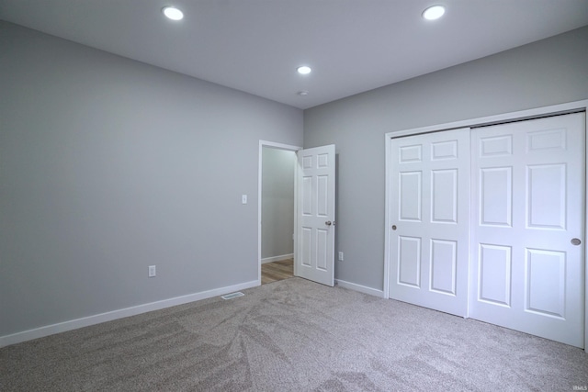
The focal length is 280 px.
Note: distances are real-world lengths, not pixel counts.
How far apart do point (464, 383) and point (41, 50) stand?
14.6 ft

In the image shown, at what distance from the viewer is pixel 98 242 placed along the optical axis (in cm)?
287

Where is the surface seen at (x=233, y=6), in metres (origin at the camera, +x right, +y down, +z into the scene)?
(-0.48, -1.50, 2.22)

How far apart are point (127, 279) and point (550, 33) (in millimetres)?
4797

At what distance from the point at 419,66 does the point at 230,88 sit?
242cm

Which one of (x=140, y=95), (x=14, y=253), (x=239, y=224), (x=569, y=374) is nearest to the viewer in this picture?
(x=569, y=374)

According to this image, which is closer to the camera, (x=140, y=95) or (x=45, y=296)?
(x=45, y=296)

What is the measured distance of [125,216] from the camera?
3033 mm

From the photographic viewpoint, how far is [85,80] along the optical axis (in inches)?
111

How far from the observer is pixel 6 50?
2438 millimetres

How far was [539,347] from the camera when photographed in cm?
246

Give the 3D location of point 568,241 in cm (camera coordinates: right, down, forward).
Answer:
(247, 41, 253)

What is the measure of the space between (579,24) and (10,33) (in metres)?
4.92

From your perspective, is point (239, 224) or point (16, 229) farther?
point (239, 224)

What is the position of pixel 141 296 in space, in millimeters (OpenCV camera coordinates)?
(-1702, 1131, 3143)

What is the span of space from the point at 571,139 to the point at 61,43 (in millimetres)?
4811

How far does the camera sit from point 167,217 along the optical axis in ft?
10.9

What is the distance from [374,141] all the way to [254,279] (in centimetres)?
262

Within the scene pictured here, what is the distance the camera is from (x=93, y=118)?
2854 millimetres

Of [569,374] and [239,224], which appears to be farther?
[239,224]

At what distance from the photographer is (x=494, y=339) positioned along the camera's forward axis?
2602mm

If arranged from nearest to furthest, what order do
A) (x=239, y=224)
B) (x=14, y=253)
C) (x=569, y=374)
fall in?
1. (x=569, y=374)
2. (x=14, y=253)
3. (x=239, y=224)

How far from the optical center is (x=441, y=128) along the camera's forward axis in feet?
10.8
